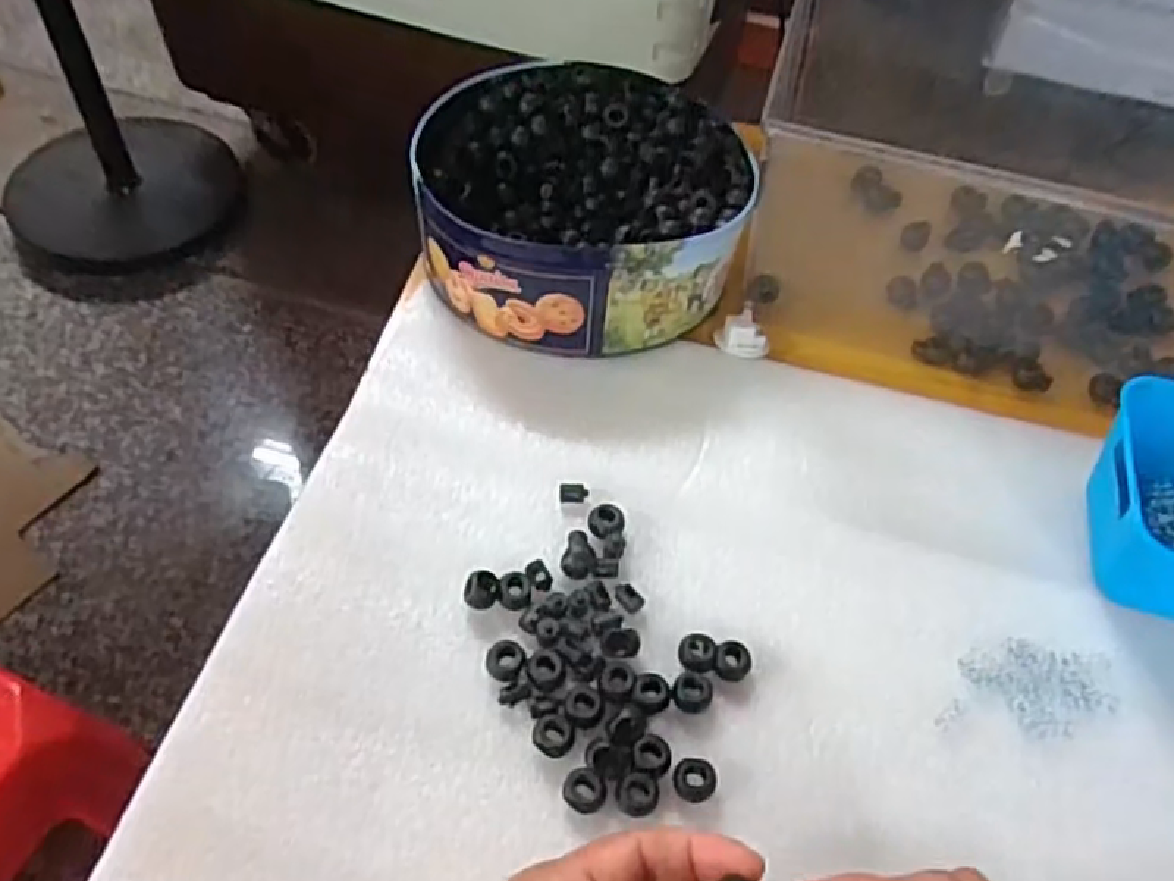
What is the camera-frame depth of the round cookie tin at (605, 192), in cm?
55.7
